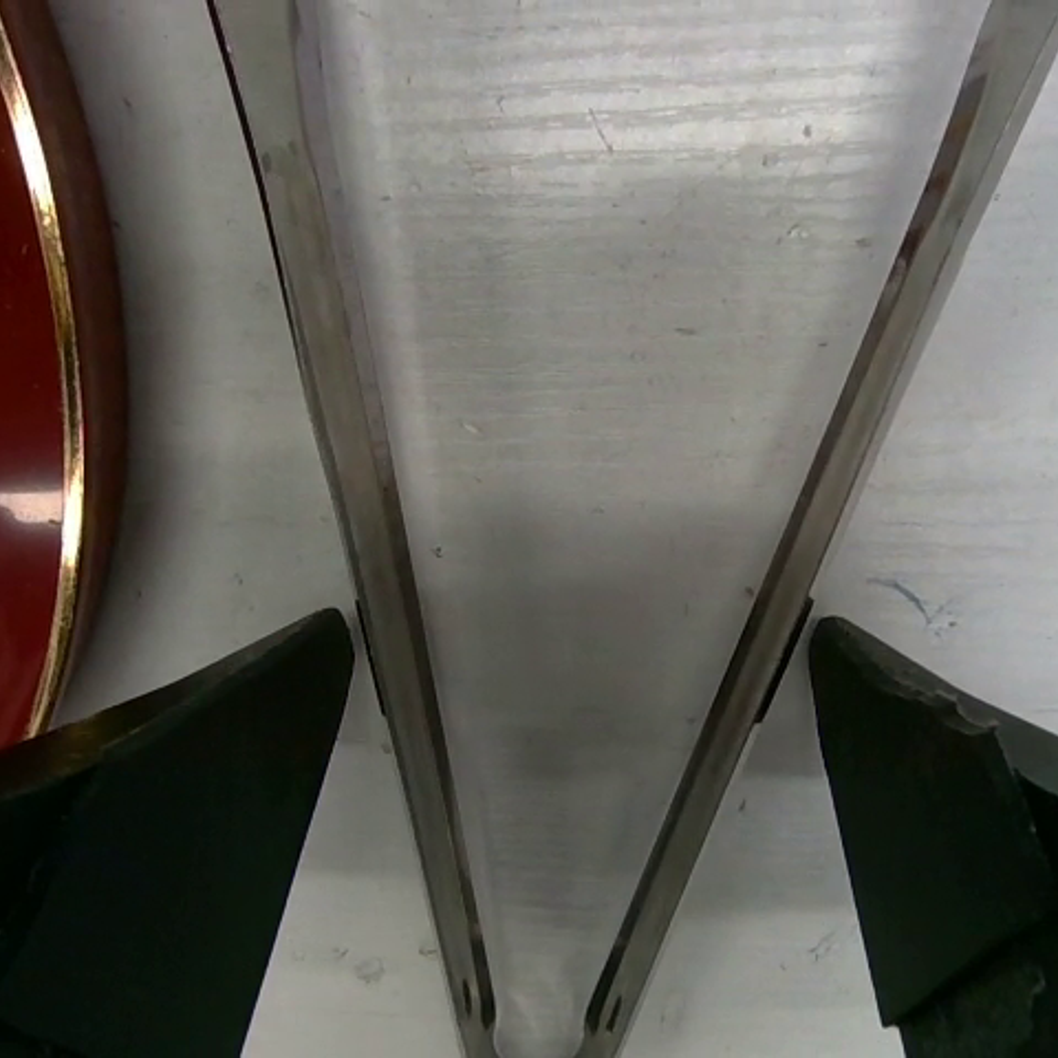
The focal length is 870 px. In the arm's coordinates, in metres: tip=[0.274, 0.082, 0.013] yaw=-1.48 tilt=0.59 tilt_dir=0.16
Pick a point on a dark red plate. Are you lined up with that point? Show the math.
Dark red plate: at (12, 281)
Going straight down, the gripper lands at: (578, 630)
Gap right in the picture: about -0.087 m
Gap up in the picture: about 0.059 m
Picture right, in the arm's axes = (cos(yaw), sin(yaw)) = (cos(-1.48), sin(-1.48)) = (0.091, -0.996)
Picture up, in the arm's axes = (-sin(yaw), cos(yaw)) = (0.996, 0.091)
Move = gap right * picture right + gap up * picture up = -0.087 * (0.091, -0.996) + 0.059 * (0.996, 0.091) = (0.051, 0.092) m
New position = tip + move = (0.274, 0.082) + (0.051, 0.092) = (0.325, 0.174) m
Length of the move = sqrt(0.051^2 + 0.092^2) = 0.105 m
Lined up (within 0.02 m)? 0.105 >= 0.02, so no
